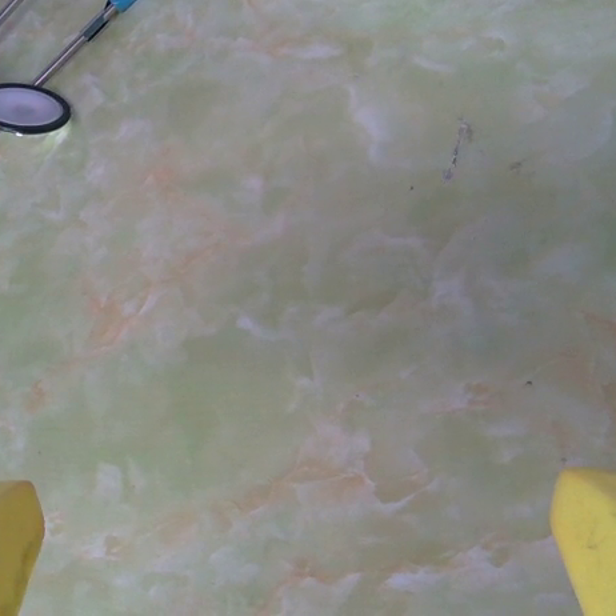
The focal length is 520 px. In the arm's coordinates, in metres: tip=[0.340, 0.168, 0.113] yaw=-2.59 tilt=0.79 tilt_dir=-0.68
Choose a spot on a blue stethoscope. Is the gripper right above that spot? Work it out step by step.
Blue stethoscope: pixel (16, 103)
Where the gripper would land: (386, 478)
Offset right in the image ≈ -0.171 m
Offset up in the image ≈ 0.185 m
Image right, in the arm's axes = (cos(yaw), sin(yaw)) = (cos(-2.59), sin(-2.59)) = (-0.852, -0.524)
Image up, in the arm's axes = (-sin(yaw), cos(yaw)) = (0.524, -0.852)
Move = offset right * image right + offset up * image up = -0.171 * (-0.852, -0.524) + 0.185 * (0.524, -0.852) = (0.243, -0.068) m
Goal = tip + move = (0.340, 0.168) + (0.243, -0.068) = (0.583, 0.100) m
Distance to move = sqrt(0.243^2 + (-0.068)^2) = 0.252 m
Lined up (within 0.02 m)? 0.252 >= 0.02, so no
